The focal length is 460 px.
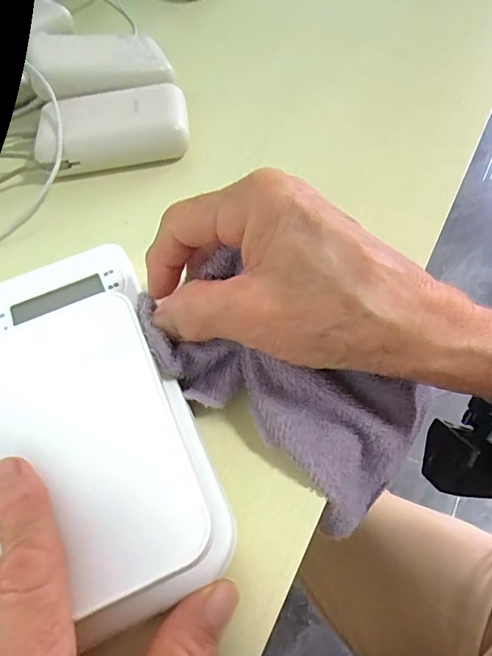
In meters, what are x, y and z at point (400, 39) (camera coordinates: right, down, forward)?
(0.228, -0.425, 0.674)

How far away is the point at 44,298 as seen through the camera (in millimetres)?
240

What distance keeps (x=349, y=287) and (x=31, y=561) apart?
5.33 inches

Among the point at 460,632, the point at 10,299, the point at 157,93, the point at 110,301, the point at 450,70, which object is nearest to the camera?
the point at 110,301

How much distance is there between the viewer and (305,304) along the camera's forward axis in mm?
162

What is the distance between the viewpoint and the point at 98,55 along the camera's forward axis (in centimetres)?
34.6

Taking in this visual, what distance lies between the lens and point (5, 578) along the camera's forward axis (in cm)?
13.8

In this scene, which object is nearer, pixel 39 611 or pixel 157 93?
pixel 39 611

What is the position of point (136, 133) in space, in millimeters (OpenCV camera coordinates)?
(-74, -132, 308)

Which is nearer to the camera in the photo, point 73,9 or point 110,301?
point 110,301

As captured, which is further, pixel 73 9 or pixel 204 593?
pixel 73 9

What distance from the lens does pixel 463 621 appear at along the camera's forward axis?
351 mm

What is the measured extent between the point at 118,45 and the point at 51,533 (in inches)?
14.01

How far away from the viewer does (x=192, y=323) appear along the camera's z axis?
0.609 ft

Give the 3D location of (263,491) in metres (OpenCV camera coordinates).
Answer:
(0.007, 0.069, 0.194)

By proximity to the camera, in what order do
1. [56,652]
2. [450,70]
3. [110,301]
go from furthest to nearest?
1. [450,70]
2. [110,301]
3. [56,652]

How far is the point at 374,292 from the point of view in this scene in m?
0.16

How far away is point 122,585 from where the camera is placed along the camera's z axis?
5.79 inches

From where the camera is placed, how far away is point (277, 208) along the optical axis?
0.543ft

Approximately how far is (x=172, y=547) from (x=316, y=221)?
12.4 centimetres

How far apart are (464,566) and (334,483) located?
26.3cm

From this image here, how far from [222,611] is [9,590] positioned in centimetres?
7.1

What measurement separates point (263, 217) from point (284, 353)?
5.1cm
